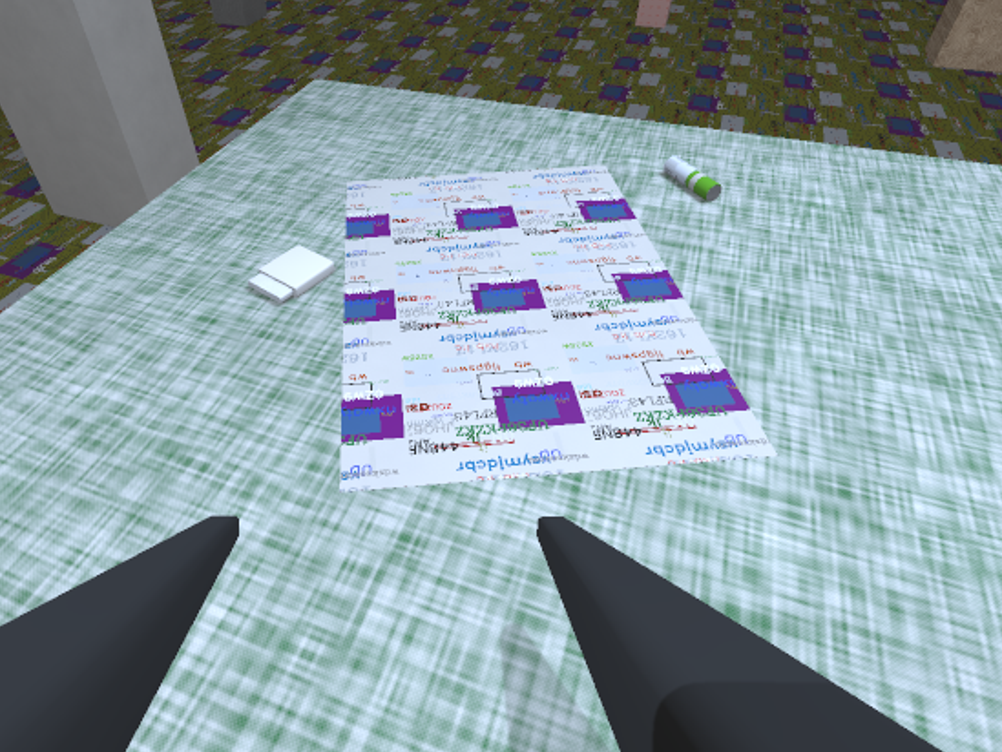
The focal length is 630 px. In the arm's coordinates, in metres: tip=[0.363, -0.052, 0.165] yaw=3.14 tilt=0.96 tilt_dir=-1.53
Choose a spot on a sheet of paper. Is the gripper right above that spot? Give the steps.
Sheet of paper: pixel (521, 336)
Spot straight below the gripper: (417, 745)
Error right in the picture ≈ 0.061 m
Error up in the picture ≈ 0.210 m
Picture right, in the arm's axes = (cos(yaw), sin(yaw)) = (cos(3.14), sin(3.14)) = (-1.000, 0.002)
Picture up, in the arm's axes = (-sin(yaw), cos(yaw)) = (-0.002, -1.000)
Move = error right × picture right + error up × picture up = 0.061 × (-1.000, 0.002) + 0.210 × (-0.002, -1.000) = (-0.061, -0.210) m
Goal = tip + move = (0.363, -0.052) + (-0.061, -0.210) = (0.302, -0.262) m
Length of the move = √((-0.061)² + (-0.210)²) = 0.219 m
Lined up (within 0.02 m)? 0.219 ≥ 0.02, so no
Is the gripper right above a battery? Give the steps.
Battery: pixel (692, 179)
Spot straight below the gripper: (417, 745)
Error right in the picture ≈ 0.207 m
Error up in the picture ≈ 0.367 m
Picture right, in the arm's axes = (cos(yaw), sin(yaw)) = (cos(3.14), sin(3.14)) = (-1.000, 0.002)
Picture up, in the arm's axes = (-sin(yaw), cos(yaw)) = (-0.002, -1.000)
Move = error right × picture right + error up × picture up = 0.207 × (-1.000, 0.002) + 0.367 × (-0.002, -1.000) = (-0.208, -0.367) m
Goal = tip + move = (0.363, -0.052) + (-0.208, -0.367) = (0.155, -0.419) m
Length of the move = √((-0.208)² + (-0.367)²) = 0.422 m
Lined up (within 0.02 m)? 0.422 ≥ 0.02, so no
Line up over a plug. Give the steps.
Plug: pixel (291, 274)
Spot straight below the gripper: (417, 745)
Error right in the picture ≈ -0.080 m
Error up in the picture ≈ 0.266 m
Picture right, in the arm's axes = (cos(yaw), sin(yaw)) = (cos(3.14), sin(3.14)) = (-1.000, 0.002)
Picture up, in the arm's axes = (-sin(yaw), cos(yaw)) = (-0.002, -1.000)
Move = error right × picture right + error up × picture up = -0.080 × (-1.000, 0.002) + 0.266 × (-0.002, -1.000) = (0.079, -0.266) m
Goal = tip + move = (0.363, -0.052) + (0.079, -0.266) = (0.442, -0.318) m
Length of the move = √(0.079² + (-0.266)²) = 0.277 m
Lined up already (within 0.02 m)? 0.277 ≥ 0.02, so no
